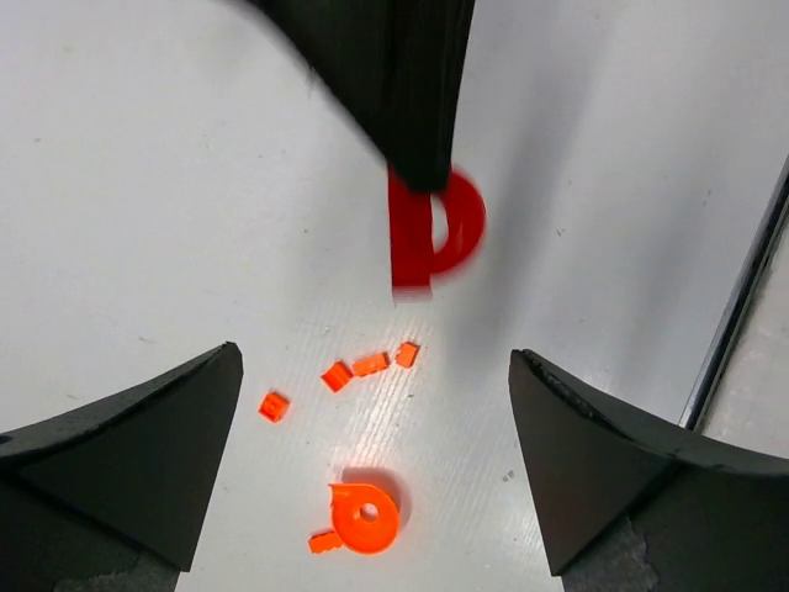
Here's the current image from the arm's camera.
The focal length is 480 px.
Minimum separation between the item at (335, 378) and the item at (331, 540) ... 101 millimetres
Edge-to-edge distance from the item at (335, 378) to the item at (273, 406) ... 34 millimetres
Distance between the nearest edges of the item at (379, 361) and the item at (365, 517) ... 73 millimetres
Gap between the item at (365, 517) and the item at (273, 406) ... 60 millimetres
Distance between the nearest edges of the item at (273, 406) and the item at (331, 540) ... 86 millimetres
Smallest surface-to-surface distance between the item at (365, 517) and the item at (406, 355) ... 82 millimetres
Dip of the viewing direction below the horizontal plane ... 77 deg
